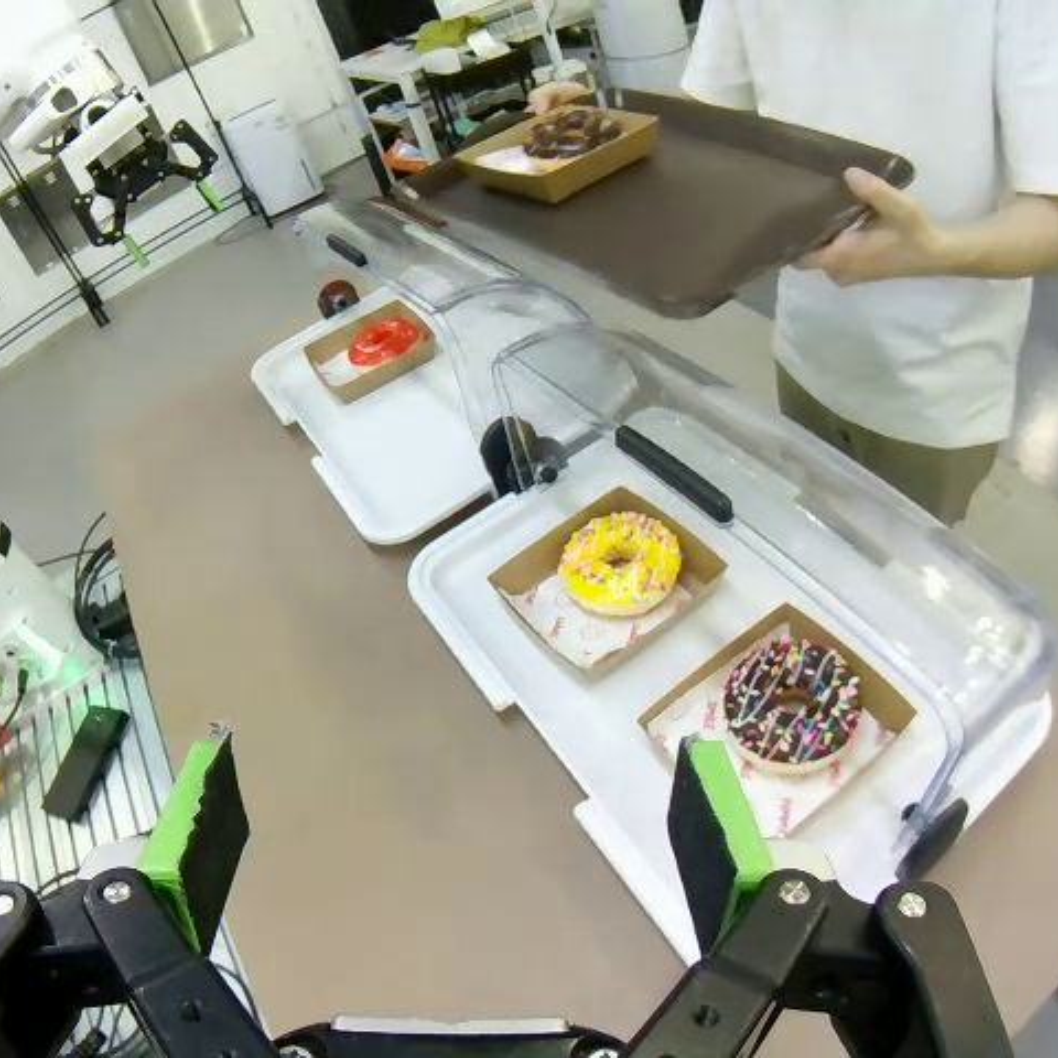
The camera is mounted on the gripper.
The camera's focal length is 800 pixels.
<question>What horizontal direction, left or right, takes the yellow donut at (x=620, y=567) to the sprinkled donut at (x=792, y=695) in this picture?
(A) left
(B) right</question>
<answer>B</answer>
<question>Is the yellow donut at (x=620, y=567) wider than 5 cm in width?
(A) No
(B) Yes</question>
<answer>B</answer>
